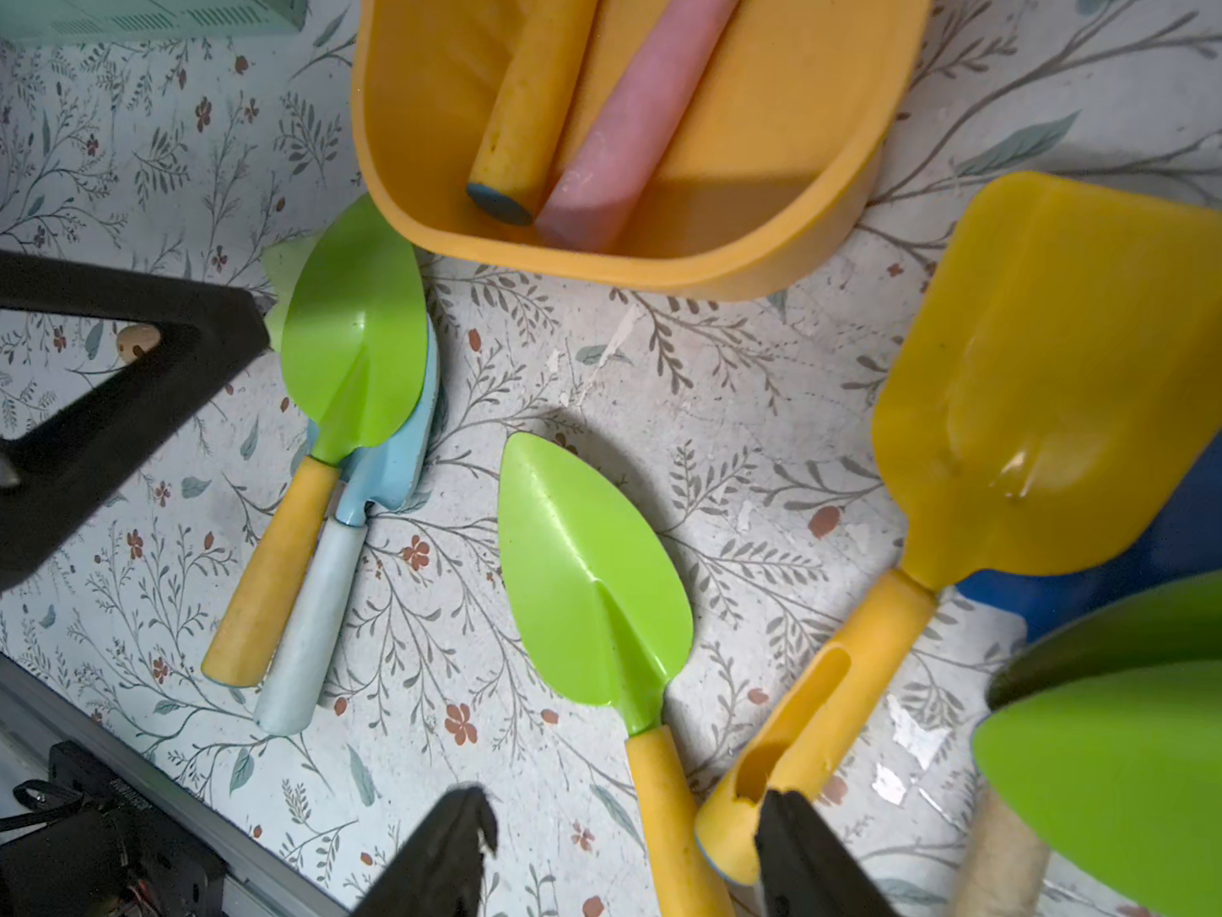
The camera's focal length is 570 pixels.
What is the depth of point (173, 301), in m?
0.138
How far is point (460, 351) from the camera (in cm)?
25.4
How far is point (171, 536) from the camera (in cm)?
35.4
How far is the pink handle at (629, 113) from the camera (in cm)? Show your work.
Actual size ~ 2.4 cm
Opposite edges: (606, 100), (671, 138)
Apparent size = sqrt((671 - 606)**2 + (138 - 100)**2) = 75 px
Distance = focal length * actual size / apparent size = 570 * 2.4 / 75 = 18.2 cm
